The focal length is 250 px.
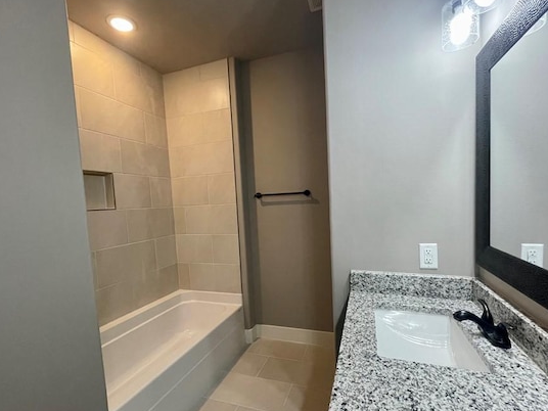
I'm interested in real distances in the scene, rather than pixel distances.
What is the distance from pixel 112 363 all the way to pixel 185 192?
1449 mm

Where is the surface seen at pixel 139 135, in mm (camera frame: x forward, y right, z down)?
(2132, -1116, -573)

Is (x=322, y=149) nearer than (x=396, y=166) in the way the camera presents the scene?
No

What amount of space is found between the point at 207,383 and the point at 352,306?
1.29m

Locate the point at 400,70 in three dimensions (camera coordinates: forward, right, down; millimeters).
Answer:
(1189, 572, -610)

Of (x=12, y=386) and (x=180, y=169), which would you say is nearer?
(x=12, y=386)

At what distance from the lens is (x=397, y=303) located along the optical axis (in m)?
1.09

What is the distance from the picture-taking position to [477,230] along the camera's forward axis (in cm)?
110

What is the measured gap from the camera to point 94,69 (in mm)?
1820

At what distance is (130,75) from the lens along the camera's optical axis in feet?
6.88

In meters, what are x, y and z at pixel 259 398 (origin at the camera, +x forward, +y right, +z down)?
(1.62, -0.10, 1.28)

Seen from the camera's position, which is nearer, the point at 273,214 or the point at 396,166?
the point at 396,166

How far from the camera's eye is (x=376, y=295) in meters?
1.18

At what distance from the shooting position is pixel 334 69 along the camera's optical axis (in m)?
1.27

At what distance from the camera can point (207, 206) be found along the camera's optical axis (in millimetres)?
2382

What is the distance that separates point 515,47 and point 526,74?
108 mm

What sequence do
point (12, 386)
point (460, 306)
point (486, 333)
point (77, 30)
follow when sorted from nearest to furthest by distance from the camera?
1. point (12, 386)
2. point (486, 333)
3. point (460, 306)
4. point (77, 30)

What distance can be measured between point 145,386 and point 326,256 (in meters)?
1.50

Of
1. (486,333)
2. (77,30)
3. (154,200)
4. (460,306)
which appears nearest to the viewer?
(486,333)

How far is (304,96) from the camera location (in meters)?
2.18

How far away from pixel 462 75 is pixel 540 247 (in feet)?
2.53

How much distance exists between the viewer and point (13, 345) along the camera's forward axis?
641 mm

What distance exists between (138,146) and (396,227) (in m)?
2.01
